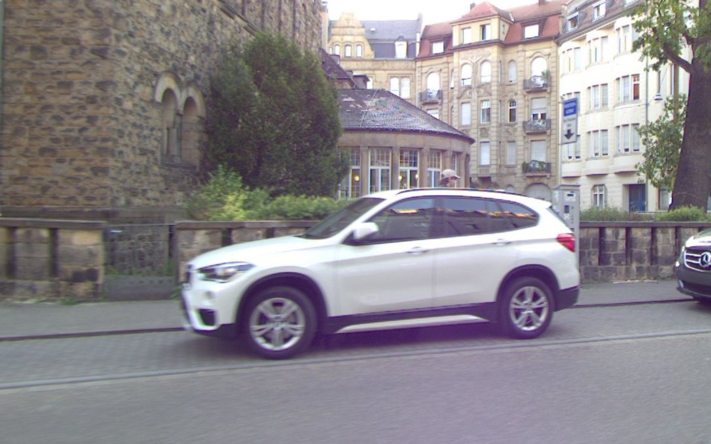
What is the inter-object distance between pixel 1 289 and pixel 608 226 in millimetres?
9742

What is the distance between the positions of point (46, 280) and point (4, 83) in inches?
217

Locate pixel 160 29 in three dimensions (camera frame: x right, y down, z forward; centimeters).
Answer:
(-424, -410, 1489)

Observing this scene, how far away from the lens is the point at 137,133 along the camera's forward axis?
14.0 meters

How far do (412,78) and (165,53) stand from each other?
51877mm

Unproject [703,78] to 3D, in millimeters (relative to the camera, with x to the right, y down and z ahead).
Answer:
(10121, -4020, 17334)

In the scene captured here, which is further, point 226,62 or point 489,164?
point 489,164

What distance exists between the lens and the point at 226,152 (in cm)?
1637

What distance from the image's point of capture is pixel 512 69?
57.2 m

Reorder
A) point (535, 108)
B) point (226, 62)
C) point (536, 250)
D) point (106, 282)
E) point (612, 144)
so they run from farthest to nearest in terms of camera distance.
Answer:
point (535, 108)
point (612, 144)
point (226, 62)
point (106, 282)
point (536, 250)

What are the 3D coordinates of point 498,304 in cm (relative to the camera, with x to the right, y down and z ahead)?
(157, 87, 687)

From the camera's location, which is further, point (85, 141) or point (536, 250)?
point (85, 141)

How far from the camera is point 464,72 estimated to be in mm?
59377

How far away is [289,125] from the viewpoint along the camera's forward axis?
54.2 feet

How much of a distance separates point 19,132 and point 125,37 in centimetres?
260

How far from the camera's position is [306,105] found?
56.6ft

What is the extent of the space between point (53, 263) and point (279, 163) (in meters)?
7.56

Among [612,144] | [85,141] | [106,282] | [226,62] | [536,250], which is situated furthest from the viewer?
[612,144]

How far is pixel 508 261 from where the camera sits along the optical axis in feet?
22.4

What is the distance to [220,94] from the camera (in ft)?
54.3

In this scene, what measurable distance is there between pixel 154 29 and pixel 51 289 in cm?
718

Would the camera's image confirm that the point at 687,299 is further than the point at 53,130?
No

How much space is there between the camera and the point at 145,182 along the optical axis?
47.6ft
